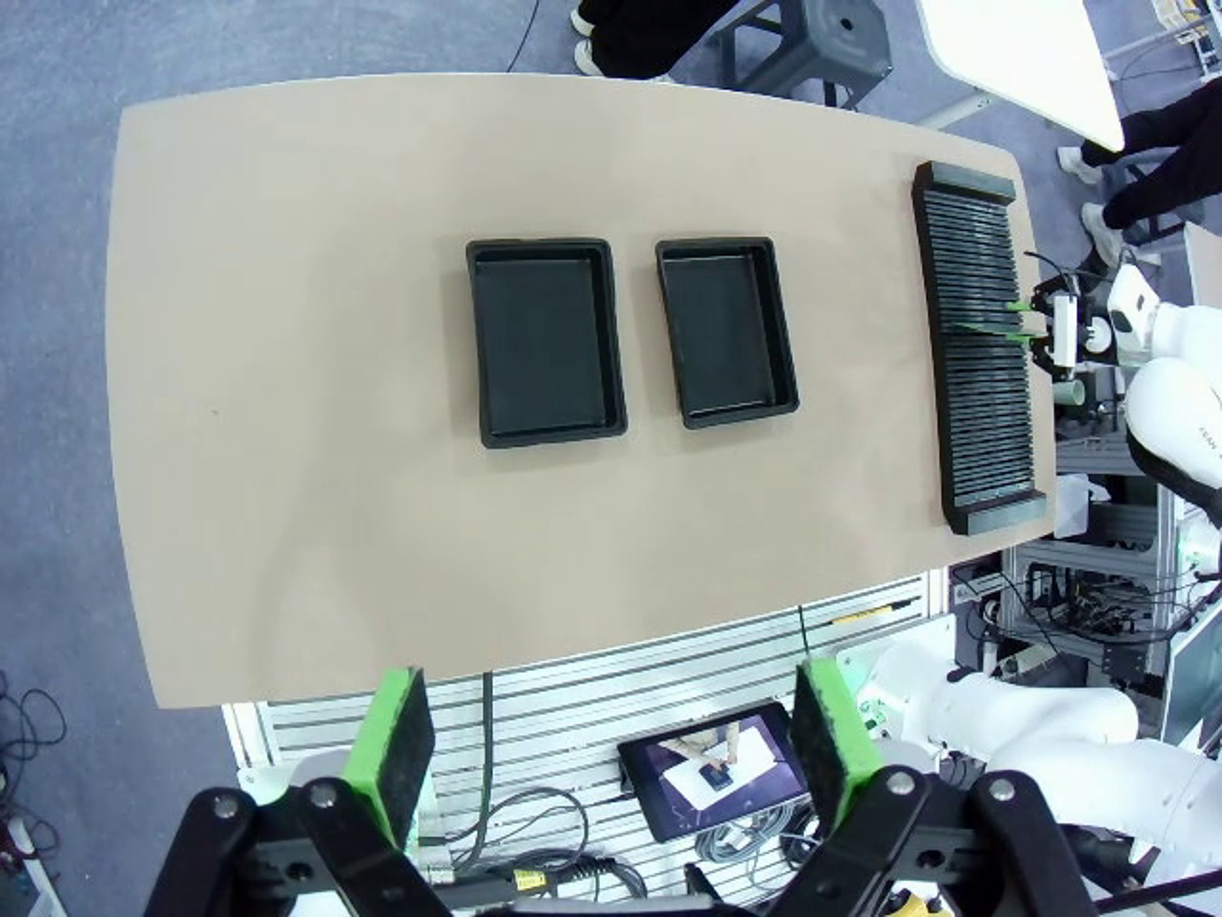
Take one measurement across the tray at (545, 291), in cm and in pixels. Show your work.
Real size ≈ 19.0 cm
Edges: (539, 242), (554, 442)
Size in pixels = √((554 - 539)² + (442 - 242)²) = 201 px
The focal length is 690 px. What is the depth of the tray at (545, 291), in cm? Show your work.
Depth = focal length × real size / size in pixels = 690 × 19.0 / 201 = 65.2 cm
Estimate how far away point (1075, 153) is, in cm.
214.1
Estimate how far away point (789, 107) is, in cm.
73.0
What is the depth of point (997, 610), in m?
1.982
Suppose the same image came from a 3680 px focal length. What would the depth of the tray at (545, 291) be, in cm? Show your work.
Depth = focal length × real size / size in pixels = 3680 × 19.0 / 201 = 347.9 cm
